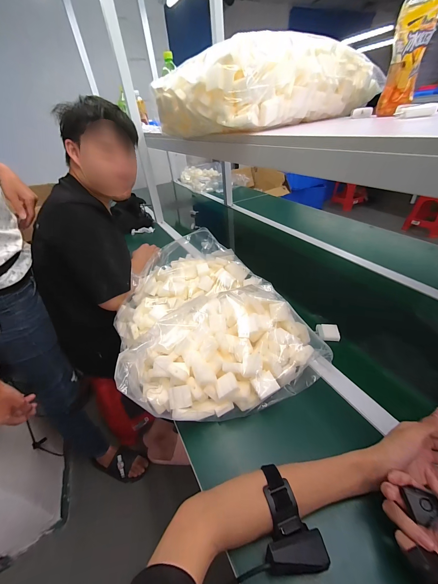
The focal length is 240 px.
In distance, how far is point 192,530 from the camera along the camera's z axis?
284mm

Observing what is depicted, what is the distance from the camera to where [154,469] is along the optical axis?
101.8cm

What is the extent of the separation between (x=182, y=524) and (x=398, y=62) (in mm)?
872

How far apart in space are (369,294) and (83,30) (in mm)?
2127

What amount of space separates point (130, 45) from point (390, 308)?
2288 millimetres

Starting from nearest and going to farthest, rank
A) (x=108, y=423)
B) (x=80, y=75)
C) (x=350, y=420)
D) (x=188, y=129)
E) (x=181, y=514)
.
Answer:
1. (x=181, y=514)
2. (x=350, y=420)
3. (x=188, y=129)
4. (x=108, y=423)
5. (x=80, y=75)

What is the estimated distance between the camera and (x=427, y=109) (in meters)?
0.425

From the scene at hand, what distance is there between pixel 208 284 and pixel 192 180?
5.042 feet

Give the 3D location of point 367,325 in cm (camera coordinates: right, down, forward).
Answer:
(69.6, 15.9, 111.6)

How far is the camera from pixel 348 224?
116.1cm

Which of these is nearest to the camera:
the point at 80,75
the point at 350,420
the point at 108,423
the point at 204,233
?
the point at 350,420

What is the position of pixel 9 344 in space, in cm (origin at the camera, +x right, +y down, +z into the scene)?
(-55.7, 13.9, 63.2)

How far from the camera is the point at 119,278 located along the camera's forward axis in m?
0.688

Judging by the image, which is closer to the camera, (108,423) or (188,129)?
(188,129)

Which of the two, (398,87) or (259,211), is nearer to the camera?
(398,87)

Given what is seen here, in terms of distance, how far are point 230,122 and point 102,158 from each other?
1.308ft

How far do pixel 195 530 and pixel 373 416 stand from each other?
34.4 centimetres

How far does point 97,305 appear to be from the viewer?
709mm

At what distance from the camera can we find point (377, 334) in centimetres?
104.6

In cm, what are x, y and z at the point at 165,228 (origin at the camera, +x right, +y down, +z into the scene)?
(-27.4, -32.4, 122.0)

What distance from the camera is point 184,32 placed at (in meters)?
1.868

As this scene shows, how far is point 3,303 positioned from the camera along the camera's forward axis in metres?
0.615

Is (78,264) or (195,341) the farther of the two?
(78,264)
